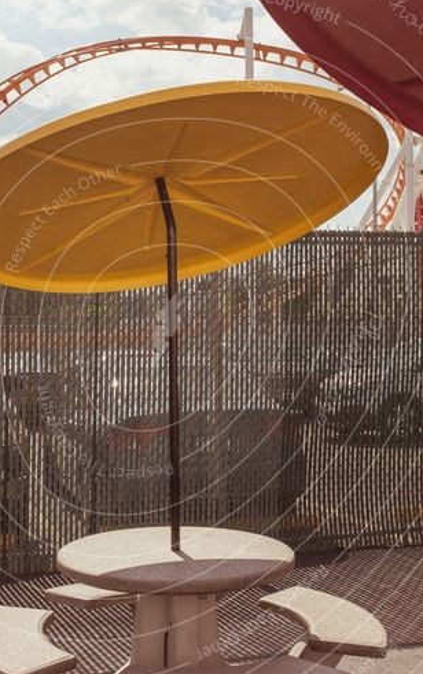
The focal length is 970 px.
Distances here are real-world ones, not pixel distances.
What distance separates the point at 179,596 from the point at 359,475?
4618 millimetres

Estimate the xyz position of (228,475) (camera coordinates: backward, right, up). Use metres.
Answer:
(-8.42, 0.15, -1.20)

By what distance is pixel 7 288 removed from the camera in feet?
25.7

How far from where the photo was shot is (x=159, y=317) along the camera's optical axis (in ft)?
26.9

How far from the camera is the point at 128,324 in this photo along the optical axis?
319 inches

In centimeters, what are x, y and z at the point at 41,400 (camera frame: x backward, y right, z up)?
(-787, -138, -51)

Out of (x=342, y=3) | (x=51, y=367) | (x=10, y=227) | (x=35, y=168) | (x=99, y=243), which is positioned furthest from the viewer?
(x=51, y=367)

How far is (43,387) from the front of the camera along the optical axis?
788 centimetres

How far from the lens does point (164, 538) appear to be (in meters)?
4.95

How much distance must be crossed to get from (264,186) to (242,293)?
3.46 meters

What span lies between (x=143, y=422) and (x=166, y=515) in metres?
0.84

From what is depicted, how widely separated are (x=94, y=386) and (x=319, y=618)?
3.71m

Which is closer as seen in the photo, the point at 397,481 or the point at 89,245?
the point at 89,245

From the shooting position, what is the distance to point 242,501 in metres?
8.49

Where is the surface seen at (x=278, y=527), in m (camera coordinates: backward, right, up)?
(-8.60, 0.59, -1.69)

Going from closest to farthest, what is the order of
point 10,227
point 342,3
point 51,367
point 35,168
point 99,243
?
point 342,3, point 35,168, point 10,227, point 99,243, point 51,367

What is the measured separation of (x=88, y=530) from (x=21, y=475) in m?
0.73

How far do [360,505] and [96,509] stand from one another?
97.4 inches

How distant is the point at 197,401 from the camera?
8364mm

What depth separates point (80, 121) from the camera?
3.43m

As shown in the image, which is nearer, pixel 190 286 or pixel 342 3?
pixel 342 3

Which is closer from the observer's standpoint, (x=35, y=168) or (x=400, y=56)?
(x=400, y=56)

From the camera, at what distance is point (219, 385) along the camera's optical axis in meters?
8.40
